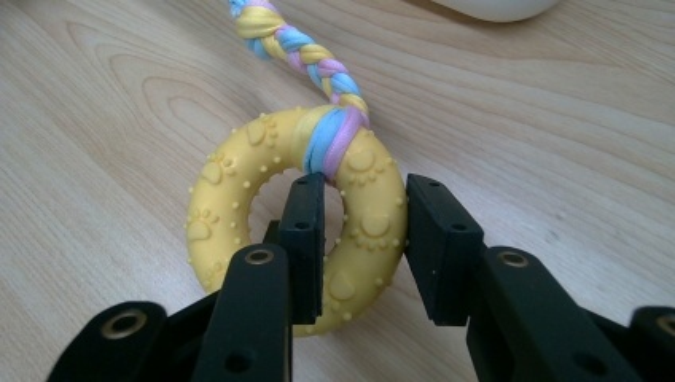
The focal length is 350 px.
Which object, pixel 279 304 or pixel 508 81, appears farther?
pixel 508 81

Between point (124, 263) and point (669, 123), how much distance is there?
231mm

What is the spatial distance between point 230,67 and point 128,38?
6.9cm

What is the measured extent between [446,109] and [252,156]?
0.307 ft

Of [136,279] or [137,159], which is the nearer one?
[136,279]

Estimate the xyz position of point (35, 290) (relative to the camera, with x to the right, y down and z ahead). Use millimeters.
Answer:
(-126, 42, 144)

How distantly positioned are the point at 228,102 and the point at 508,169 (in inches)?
5.13

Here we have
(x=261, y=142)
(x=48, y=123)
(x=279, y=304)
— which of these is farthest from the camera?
(x=48, y=123)

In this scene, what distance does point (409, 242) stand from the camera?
94 mm

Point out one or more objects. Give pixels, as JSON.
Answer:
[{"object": "yellow ring", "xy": [363, 215]}]

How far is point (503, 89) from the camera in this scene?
6.06 inches

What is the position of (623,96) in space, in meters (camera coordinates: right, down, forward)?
(0.122, -0.040, 0.146)

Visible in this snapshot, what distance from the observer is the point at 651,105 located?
0.471ft

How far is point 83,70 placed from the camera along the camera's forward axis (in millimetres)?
188

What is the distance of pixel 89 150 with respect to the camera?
0.168 meters

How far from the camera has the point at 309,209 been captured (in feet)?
0.267

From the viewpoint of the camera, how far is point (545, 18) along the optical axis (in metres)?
0.165

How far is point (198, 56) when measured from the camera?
7.16 inches
